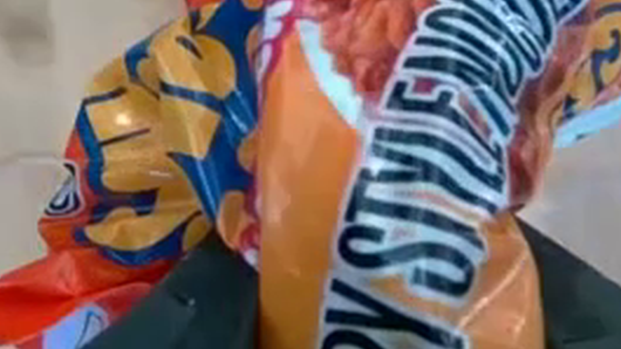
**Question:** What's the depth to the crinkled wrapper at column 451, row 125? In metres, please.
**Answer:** That's 0.07 metres.

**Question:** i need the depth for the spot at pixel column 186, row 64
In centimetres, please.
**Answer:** 10 centimetres.

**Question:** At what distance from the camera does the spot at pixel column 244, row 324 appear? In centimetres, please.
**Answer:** Its depth is about 7 centimetres.

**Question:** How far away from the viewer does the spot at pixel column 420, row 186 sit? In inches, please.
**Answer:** The spot at pixel column 420, row 186 sits about 3 inches away.

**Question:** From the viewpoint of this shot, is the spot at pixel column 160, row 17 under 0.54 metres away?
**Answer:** yes

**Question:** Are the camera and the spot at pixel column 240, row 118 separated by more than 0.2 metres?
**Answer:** no

